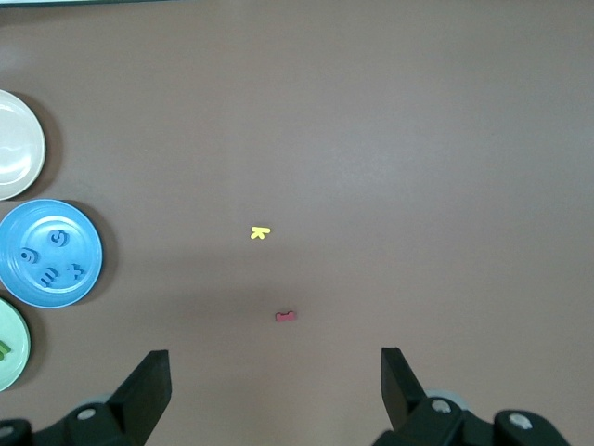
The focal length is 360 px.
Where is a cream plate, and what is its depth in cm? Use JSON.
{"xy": [19, 144], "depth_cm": 64.5}
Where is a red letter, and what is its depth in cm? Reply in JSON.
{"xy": [287, 317], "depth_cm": 66.3}
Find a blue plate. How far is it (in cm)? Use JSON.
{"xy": [48, 254], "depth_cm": 66.0}
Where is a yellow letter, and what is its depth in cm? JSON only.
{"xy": [261, 231], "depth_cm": 65.1}
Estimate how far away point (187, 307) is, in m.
0.668
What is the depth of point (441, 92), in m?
0.631
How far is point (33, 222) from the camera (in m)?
0.655
